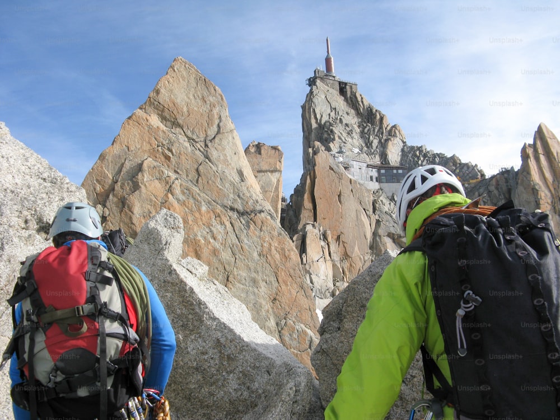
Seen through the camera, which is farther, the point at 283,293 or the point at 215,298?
the point at 283,293

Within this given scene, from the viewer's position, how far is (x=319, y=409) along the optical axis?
450cm

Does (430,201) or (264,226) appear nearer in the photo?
(430,201)

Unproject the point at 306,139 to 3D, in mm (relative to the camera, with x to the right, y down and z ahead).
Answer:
(4317, -11406, 71000)

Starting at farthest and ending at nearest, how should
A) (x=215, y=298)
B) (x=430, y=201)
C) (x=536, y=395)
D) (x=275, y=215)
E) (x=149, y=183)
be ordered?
1. (x=275, y=215)
2. (x=149, y=183)
3. (x=215, y=298)
4. (x=430, y=201)
5. (x=536, y=395)

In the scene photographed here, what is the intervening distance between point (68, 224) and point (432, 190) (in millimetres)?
2741

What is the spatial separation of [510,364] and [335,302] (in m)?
2.90

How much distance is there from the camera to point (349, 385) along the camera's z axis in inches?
88.4

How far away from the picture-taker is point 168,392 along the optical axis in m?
4.53

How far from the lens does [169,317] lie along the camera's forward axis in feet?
15.3

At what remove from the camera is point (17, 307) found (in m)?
3.05

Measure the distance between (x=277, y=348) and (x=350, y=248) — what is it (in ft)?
119

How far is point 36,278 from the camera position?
9.01ft

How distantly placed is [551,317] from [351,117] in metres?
75.0

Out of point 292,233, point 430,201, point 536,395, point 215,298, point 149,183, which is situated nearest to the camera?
point 536,395

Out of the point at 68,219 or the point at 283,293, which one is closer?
the point at 68,219

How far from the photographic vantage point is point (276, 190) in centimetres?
2655

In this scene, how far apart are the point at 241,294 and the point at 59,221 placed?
1032 centimetres

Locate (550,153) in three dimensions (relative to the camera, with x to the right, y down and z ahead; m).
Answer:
(34.22, -7.13, 55.41)

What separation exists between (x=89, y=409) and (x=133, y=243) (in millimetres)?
3366

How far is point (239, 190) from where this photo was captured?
14656 millimetres

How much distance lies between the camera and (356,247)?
40.8 m

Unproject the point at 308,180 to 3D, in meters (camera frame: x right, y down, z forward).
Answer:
(2.68, -2.84, 41.47)
